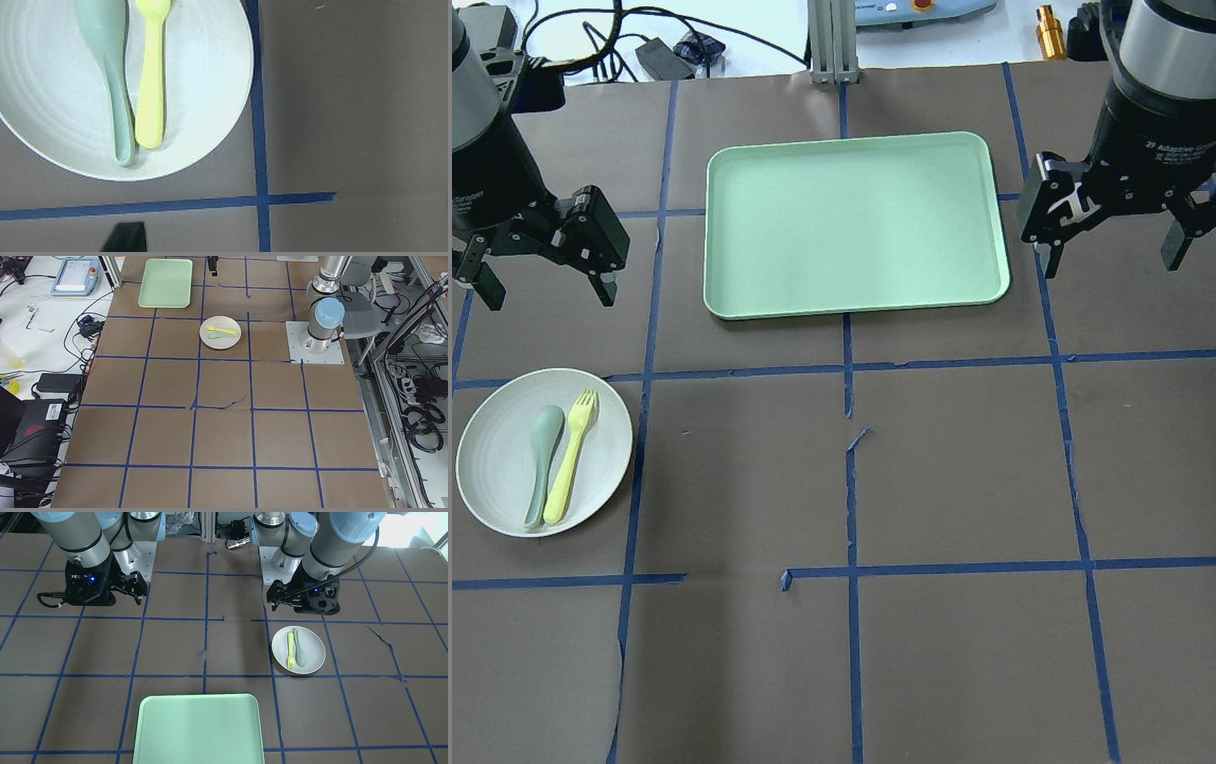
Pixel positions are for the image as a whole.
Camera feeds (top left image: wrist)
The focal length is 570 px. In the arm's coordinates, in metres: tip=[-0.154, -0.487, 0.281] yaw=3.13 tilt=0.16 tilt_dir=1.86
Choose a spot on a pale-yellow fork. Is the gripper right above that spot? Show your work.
Pale-yellow fork: pixel (151, 66)
Going straight down, the gripper lands at: (280, 13)
Offset right in the image ≈ -0.097 m
Offset up in the image ≈ -0.033 m
Image right, in the arm's axes = (cos(yaw), sin(yaw)) = (cos(3.13), sin(3.13)) = (-1.000, 0.012)
Image up, in the arm's axes = (-sin(yaw), cos(yaw)) = (-0.012, -1.000)
Move = offset right × image right + offset up × image up = -0.097 × (-1.000, 0.012) + (-0.033) × (-0.012, -1.000) = (0.097, 0.032) m
Goal = tip + move = (-0.154, -0.487) + (0.097, 0.032) = (-0.057, -0.455) m
Length of the move = √(0.097² + 0.032²) = 0.102 m
Lined up (within 0.02 m)? 0.102 ≥ 0.02, so no
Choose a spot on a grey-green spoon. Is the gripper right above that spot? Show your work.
Grey-green spoon: pixel (113, 48)
Going straight down, the gripper lands at: (280, 13)
Offset right in the image ≈ -0.122 m
Offset up in the image ≈ -0.017 m
Image right, in the arm's axes = (cos(yaw), sin(yaw)) = (cos(3.13), sin(3.13)) = (-1.000, 0.012)
Image up, in the arm's axes = (-sin(yaw), cos(yaw)) = (-0.012, -1.000)
Move = offset right × image right + offset up × image up = -0.122 × (-1.000, 0.012) + (-0.017) × (-0.012, -1.000) = (0.122, 0.016) m
Goal = tip + move = (-0.154, -0.487) + (0.122, 0.016) = (-0.032, -0.471) m
Length of the move = √(0.122² + 0.016²) = 0.123 m
Lined up (within 0.02 m)? 0.123 ≥ 0.02, so no
